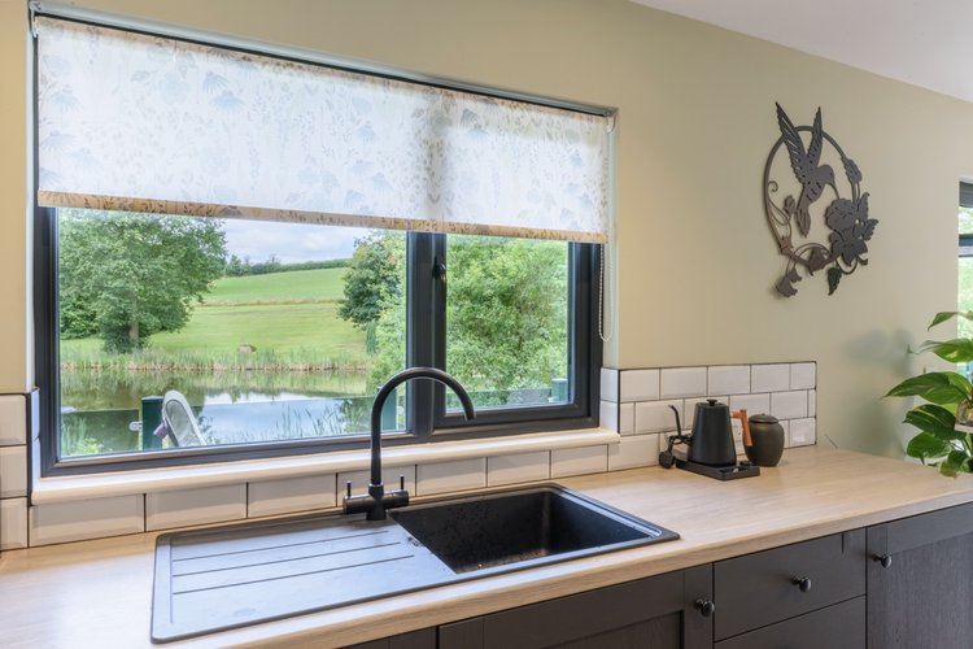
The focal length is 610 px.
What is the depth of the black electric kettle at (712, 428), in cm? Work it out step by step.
Edge pixels: (712, 399), (712, 466)
Actual size ≈ 21.1 cm
Apparent size = 466 - 399 = 67 px
Depth = focal length * actual size / apparent size = 610 * 21.1 / 67 = 192.1 cm
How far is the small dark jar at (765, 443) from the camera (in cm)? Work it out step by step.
Edge pixels: (765, 414), (765, 467)
Actual size ≈ 17.6 cm
Apparent size = 467 - 414 = 53 px
Depth = focal length * actual size / apparent size = 610 * 17.6 / 53 = 202.6 cm
